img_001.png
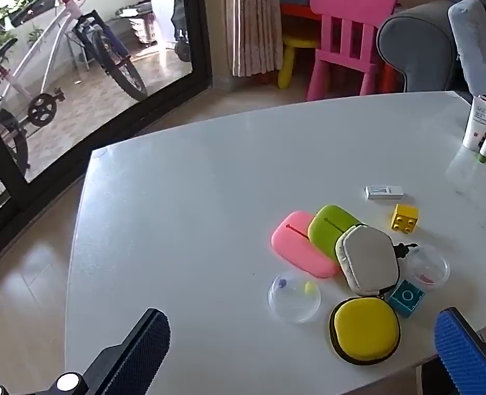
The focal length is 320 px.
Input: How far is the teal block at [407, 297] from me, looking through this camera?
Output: 31.6 cm.
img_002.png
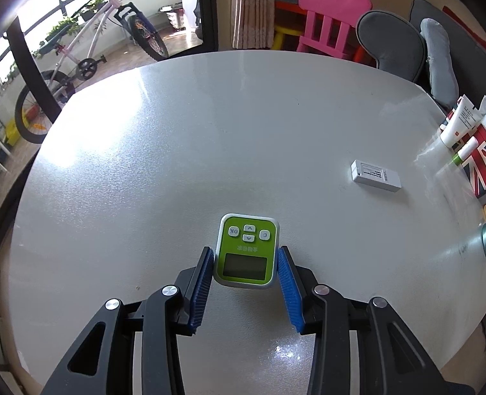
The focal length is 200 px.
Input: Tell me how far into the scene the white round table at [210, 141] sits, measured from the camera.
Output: 18.2 cm.
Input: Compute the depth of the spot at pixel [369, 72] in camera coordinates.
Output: 28.2 cm.
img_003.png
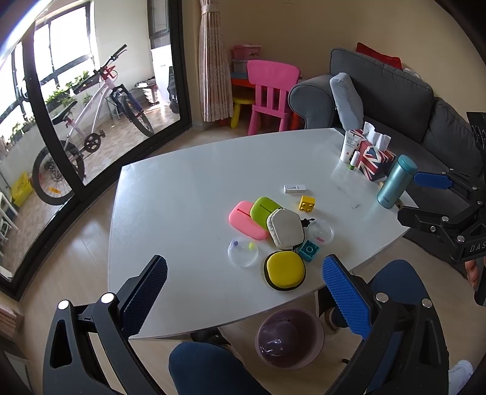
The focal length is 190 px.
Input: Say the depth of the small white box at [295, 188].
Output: 46.5 cm.
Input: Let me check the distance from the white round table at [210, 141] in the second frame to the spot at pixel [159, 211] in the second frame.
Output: 8.2 cm.
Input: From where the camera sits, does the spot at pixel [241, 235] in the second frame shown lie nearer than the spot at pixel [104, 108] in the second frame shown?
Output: Yep.
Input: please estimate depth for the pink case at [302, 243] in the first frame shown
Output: 38.4 cm.
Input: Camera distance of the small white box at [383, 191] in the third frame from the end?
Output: 44.1 cm.
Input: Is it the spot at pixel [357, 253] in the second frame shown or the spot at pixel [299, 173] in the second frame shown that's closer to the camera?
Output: The spot at pixel [357, 253] in the second frame shown.
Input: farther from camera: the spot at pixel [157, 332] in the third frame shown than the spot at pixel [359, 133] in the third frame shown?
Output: Nope.
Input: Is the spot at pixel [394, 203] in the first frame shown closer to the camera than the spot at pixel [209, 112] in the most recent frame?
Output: Yep.
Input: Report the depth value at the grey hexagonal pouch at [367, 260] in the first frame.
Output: 33.7 cm.
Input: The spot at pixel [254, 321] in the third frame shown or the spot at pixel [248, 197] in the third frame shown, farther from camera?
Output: The spot at pixel [254, 321] in the third frame shown.
